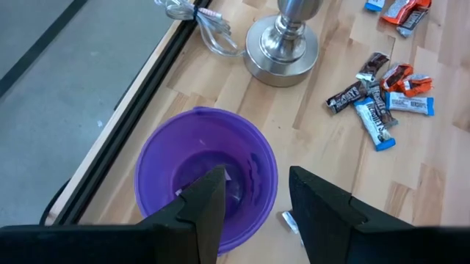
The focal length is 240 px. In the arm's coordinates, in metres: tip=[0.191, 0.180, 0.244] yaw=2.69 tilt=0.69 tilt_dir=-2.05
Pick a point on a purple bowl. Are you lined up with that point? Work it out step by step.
Purple bowl: at (158, 157)
Going straight down, the gripper lands at: (240, 204)
Error right in the image ≈ -0.100 m
Error up in the image ≈ 0.050 m
Image right, in the arm's axes = (cos(yaw), sin(yaw)) = (cos(2.69), sin(2.69)) = (-0.900, 0.436)
Image up, in the arm's axes = (-sin(yaw), cos(yaw)) = (-0.436, -0.900)
Move = error right × image right + error up × image up = -0.100 × (-0.900, 0.436) + 0.050 × (-0.436, -0.900) = (0.068, -0.089) m
New position = tip + move = (0.191, 0.180) + (0.068, -0.089) = (0.259, 0.091) m
Length of the move = √(0.068² + (-0.089)²) = 0.112 m
Lined up (within 0.02 m)? 0.112 ≥ 0.02, so no
